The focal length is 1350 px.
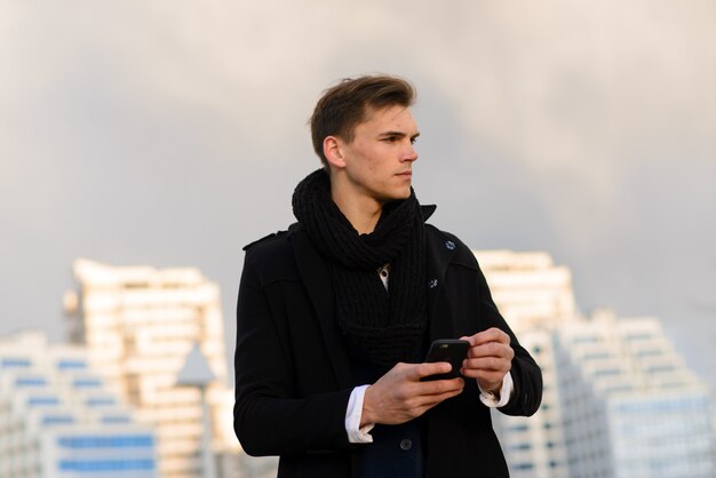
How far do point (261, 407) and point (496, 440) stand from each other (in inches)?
19.2

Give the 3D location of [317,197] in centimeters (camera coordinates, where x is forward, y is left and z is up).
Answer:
(300, 9, 9)

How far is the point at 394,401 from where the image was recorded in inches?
100

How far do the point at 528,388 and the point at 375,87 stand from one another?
2.38 ft

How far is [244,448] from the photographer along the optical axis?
9.50 ft

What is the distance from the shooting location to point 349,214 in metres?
2.99

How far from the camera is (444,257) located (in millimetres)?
2922

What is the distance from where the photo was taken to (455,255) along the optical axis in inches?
117

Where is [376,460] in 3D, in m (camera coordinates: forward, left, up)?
(2.71, -0.04, -0.45)

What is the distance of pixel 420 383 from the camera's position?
2529 mm

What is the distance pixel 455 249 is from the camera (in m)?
2.97

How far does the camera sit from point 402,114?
115 inches

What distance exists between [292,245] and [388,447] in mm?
501

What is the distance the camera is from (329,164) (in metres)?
3.04

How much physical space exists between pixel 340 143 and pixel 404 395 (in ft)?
2.30

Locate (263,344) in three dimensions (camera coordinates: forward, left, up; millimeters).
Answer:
(2836, 199, -223)

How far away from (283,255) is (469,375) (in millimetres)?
568

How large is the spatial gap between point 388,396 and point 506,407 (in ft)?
1.07
